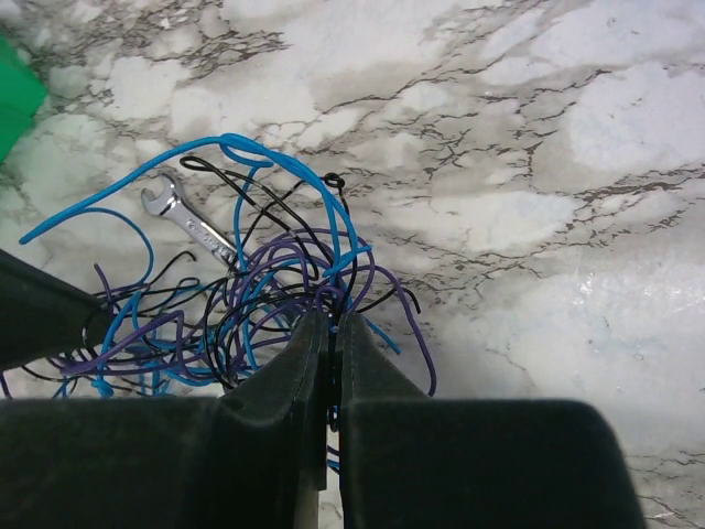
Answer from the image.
how far away is the spot at (533,25) from the camera in this shot -> I'd estimate 18.1 centimetres.
Find the depth of the spot at (156,18). -> Looks like 26.2 centimetres.
When you look at this picture and think about how far things are from the camera, which would you say is nearer, the spot at (500,64) or the spot at (58,62)? -> The spot at (500,64), it seems.
What is the depth value of the spot at (63,332)? -> Somewhere near 17.1 centimetres.
Would you say the spot at (557,430) is behind the spot at (467,369), depth-wise, from the camera's view? Answer yes or no. -> no
how far the spot at (533,25) from the spot at (500,64) -> I get 2.0 centimetres.
Kindly provide the distance between the spot at (557,430) and the spot at (58,62). -> It's about 36.8 centimetres.
